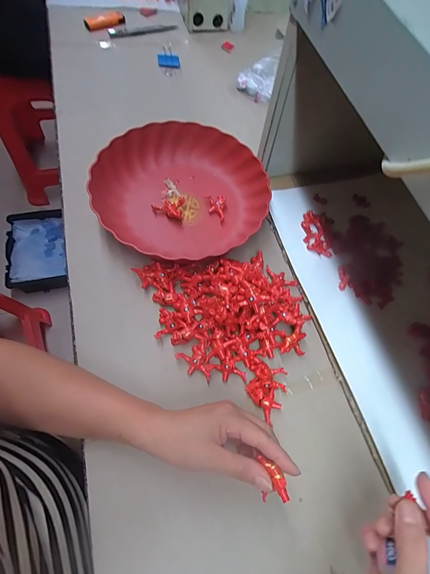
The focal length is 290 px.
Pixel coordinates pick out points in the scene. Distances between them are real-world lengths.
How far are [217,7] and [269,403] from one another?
779mm

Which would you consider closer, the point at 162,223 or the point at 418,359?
the point at 418,359

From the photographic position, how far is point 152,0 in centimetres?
78.2

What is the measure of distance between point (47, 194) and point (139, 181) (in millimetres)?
1264

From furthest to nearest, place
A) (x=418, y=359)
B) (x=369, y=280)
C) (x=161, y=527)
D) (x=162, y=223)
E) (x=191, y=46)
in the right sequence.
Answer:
(x=191, y=46) > (x=162, y=223) > (x=369, y=280) > (x=418, y=359) > (x=161, y=527)

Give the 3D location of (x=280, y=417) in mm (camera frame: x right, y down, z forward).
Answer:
(79, 158, 339)

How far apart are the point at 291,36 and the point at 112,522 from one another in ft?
1.75

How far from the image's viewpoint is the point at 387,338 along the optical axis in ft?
1.24

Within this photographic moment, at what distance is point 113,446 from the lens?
1.046 feet

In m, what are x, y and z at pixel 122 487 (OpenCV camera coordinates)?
(-0.098, 0.214, 0.305)

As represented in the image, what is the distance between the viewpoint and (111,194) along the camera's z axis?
0.46 metres

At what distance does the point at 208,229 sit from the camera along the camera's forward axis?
1.490 feet

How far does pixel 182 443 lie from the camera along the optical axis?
26.2 centimetres

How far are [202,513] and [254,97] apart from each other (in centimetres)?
69.2

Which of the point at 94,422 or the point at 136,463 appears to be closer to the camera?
the point at 94,422

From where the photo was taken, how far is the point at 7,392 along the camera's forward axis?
0.938 ft

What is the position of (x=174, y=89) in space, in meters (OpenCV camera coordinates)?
(-0.103, -0.516, 0.823)

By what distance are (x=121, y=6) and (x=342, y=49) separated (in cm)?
85.2

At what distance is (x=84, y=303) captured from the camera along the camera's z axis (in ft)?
2.17

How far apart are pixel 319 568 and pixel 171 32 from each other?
39.94 inches

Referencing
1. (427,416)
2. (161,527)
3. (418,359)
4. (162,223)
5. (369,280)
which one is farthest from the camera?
(162,223)

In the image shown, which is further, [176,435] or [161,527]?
[161,527]

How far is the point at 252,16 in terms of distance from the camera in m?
0.69
